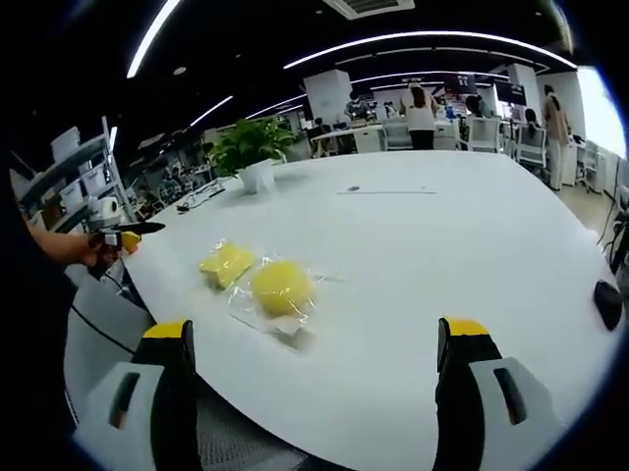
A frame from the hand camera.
In this image, which is closer: the round block at column 281, row 287 or the squarish block at column 225, row 263?
The round block, I think.
What's the depth of point column 140, row 192 in this frame? Use inches.
The camera is 154.8 in from point column 140, row 192.
From this vantage point, how far off is point column 334, row 188? Use inches.
26.2 in or so.
Which of point column 196, row 245 and point column 325, row 169 is at the front, depth-wise?
point column 196, row 245
Determine whether point column 206, row 222 is positioned farther from the camera than point column 161, row 144. Return a boolean.
false
point column 199, row 180 further than 480 in from cam
Return a boolean.
false
